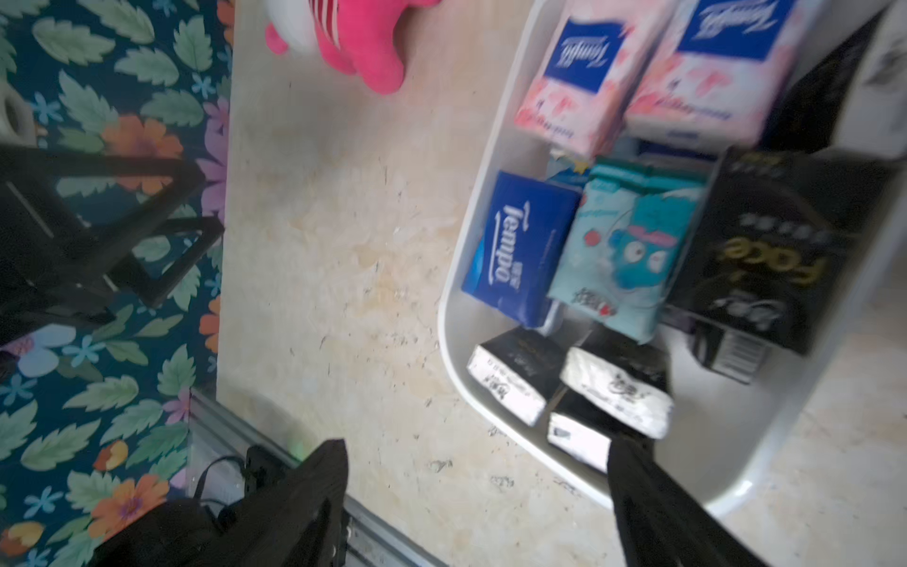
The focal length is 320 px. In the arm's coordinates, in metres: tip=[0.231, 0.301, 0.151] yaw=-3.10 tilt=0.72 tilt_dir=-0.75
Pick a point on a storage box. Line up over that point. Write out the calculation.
Storage box: at (466, 235)
Where the gripper would land: (552, 384)
Error right in the picture ≈ -0.044 m
Error up in the picture ≈ 0.076 m
Picture right, in the arm's axes = (cos(yaw), sin(yaw)) = (cos(-3.10), sin(-3.10)) = (-0.999, -0.042)
Picture up, in the arm's axes = (-sin(yaw), cos(yaw)) = (0.042, -0.999)
Move = error right · picture right + error up · picture up = -0.044 · (-0.999, -0.042) + 0.076 · (0.042, -0.999) = (0.047, -0.074) m
Goal = tip + move = (0.231, 0.301) + (0.047, -0.074) = (0.278, 0.227) m
Distance to move = √(0.047² + (-0.074)²) = 0.088 m
Lined up before the move (within 0.02 m)? 0.088 ≥ 0.02, so no
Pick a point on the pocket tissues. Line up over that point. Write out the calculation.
Pocket tissues: at (624, 255)
Where the gripper would land: (552, 384)
Error right in the picture ≈ 0.036 m
Error up in the picture ≈ 0.063 m
Picture right, in the arm's axes = (cos(yaw), sin(yaw)) = (cos(-3.10), sin(-3.10)) = (-0.999, -0.042)
Picture up, in the arm's axes = (-sin(yaw), cos(yaw)) = (0.042, -0.999)
Move = error right · picture right + error up · picture up = 0.036 · (-0.999, -0.042) + 0.063 · (0.042, -0.999) = (-0.033, -0.064) m
Goal = tip + move = (0.231, 0.301) + (-0.033, -0.064) = (0.198, 0.237) m
Distance to move = √((-0.033)² + (-0.064)²) = 0.072 m
Lined up before the move (within 0.02 m)? 0.072 ≥ 0.02, so no
